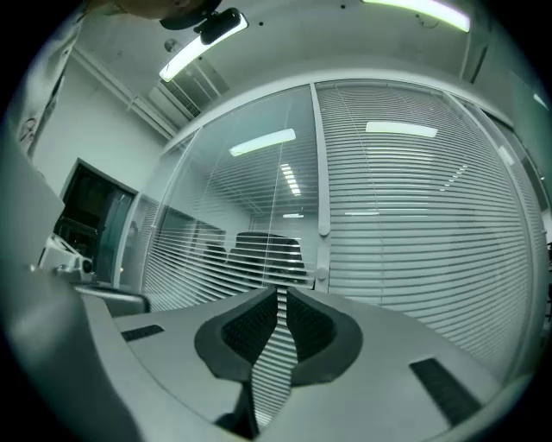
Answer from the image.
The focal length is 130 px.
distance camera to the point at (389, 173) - 33.3cm.
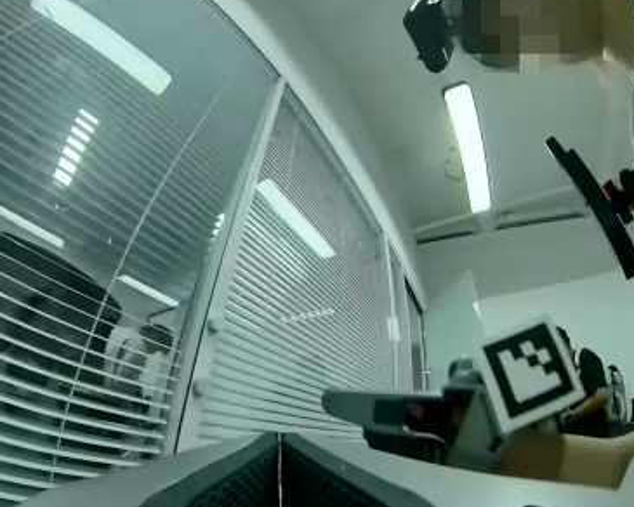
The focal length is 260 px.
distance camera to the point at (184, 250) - 45.2cm.
